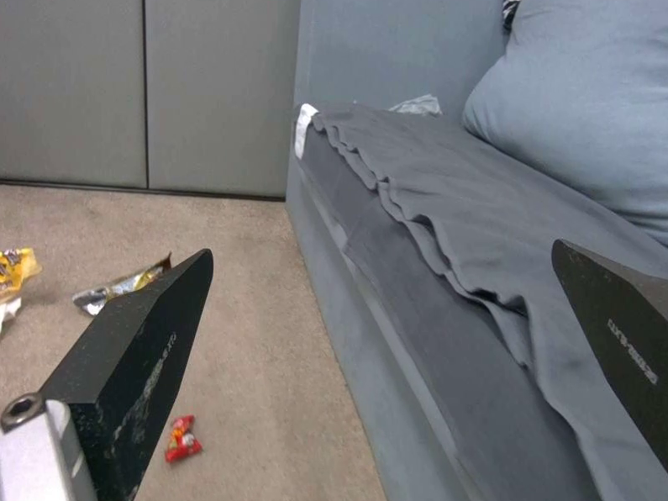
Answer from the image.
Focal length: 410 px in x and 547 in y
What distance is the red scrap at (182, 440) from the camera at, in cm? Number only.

56.1

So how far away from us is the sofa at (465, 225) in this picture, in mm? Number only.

435

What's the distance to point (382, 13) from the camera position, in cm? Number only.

97.1

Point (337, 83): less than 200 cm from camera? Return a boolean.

true

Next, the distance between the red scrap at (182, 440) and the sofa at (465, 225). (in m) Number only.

0.426

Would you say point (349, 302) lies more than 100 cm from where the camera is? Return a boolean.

false

